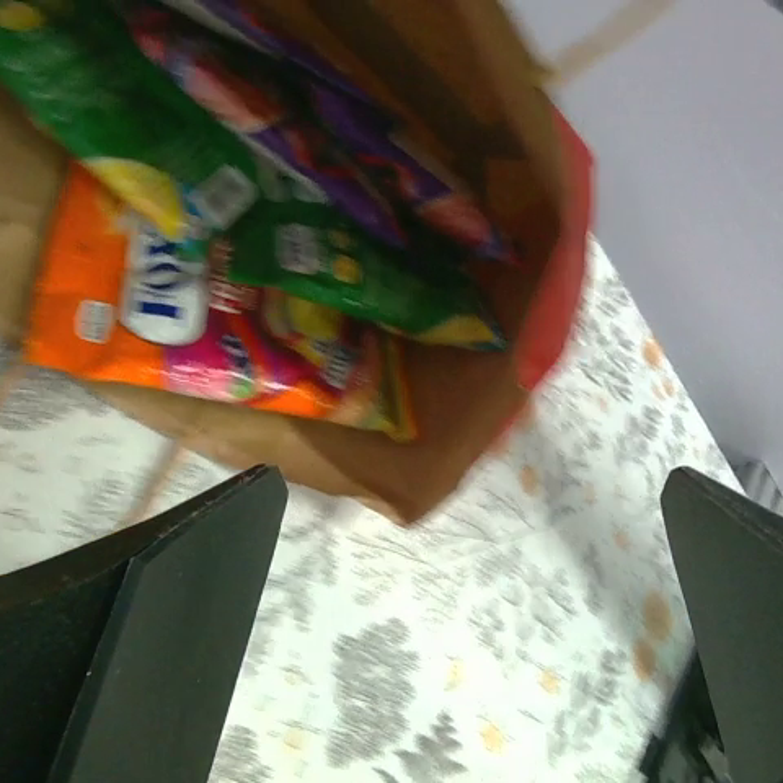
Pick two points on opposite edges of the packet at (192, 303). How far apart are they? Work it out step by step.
Real span ≈ 17.4 cm
Edge pixels: (45, 262), (399, 362)
Apparent span = sqrt((399 - 45)^2 + (362 - 262)^2) = 368 px
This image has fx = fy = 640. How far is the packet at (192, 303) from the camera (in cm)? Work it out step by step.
Distance from the camera = focal length * real span / apparent span = 640 * 17.4 / 368 = 30.3 cm
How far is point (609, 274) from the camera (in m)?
0.642
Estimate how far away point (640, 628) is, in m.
0.487
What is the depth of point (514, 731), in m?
0.374
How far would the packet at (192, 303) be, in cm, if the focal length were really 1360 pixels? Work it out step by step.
Distance from the camera = focal length * real span / apparent span = 1360 * 17.4 / 368 = 64.3 cm
